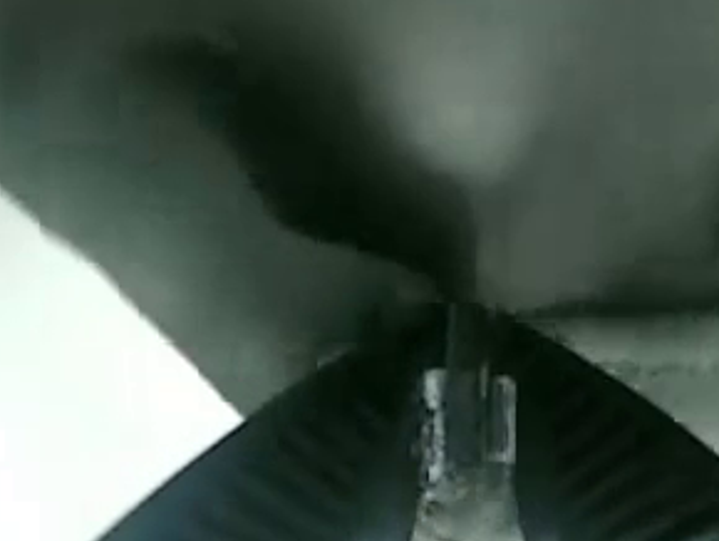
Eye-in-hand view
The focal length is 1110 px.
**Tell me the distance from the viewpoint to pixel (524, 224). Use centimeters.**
12.4 cm.

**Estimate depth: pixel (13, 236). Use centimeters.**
14.6 cm.

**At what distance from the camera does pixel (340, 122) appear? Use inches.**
4.8 in.

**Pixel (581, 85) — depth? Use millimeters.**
113 mm.

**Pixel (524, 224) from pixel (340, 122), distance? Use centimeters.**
2.3 cm.

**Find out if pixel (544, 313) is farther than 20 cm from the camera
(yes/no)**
No.

